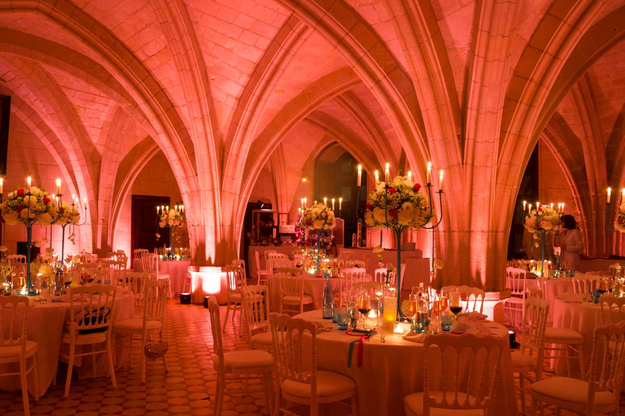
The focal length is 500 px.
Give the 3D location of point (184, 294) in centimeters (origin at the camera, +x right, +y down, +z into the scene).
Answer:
(-269, 182, 1047)

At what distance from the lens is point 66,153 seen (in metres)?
13.6

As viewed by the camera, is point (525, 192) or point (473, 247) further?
point (525, 192)

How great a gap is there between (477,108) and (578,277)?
2.71 meters

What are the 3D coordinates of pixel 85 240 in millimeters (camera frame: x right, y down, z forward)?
(-6441, 910, 14094)

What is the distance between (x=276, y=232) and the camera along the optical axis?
1697 cm

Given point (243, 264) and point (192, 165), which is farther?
point (192, 165)

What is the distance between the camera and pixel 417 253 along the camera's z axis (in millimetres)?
12141

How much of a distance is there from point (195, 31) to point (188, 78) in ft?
2.94

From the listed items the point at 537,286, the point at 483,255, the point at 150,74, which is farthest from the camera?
the point at 150,74

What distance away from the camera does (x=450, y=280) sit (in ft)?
21.5

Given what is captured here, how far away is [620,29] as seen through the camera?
301 inches

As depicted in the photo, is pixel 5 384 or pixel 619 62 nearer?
pixel 5 384

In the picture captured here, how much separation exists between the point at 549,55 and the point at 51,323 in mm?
6344

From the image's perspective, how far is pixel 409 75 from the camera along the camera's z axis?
270 inches

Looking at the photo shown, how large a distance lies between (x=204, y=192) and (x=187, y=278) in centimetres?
221

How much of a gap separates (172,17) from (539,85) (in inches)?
231

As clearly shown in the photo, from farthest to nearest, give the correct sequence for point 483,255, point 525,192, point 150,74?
point 525,192 → point 150,74 → point 483,255

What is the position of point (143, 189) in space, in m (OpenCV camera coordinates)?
(-5.61, -0.62, 16.53)

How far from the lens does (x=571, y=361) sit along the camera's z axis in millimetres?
5328

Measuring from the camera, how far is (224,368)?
3.88 meters

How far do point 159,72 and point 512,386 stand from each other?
8.49 metres

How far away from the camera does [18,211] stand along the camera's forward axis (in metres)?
5.95
